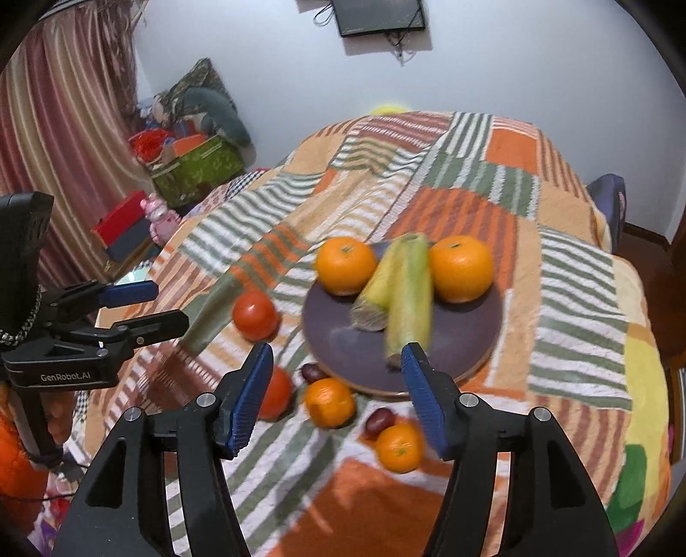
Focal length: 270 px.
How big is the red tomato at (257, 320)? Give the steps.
Real size ≈ 5.2 cm
Edges: (241, 295), (269, 337)
Size in the image = √((269 - 241)² + (337 - 295)²) = 50 px
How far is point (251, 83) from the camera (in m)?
1.142
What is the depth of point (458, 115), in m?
0.509
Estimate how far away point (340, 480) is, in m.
0.146
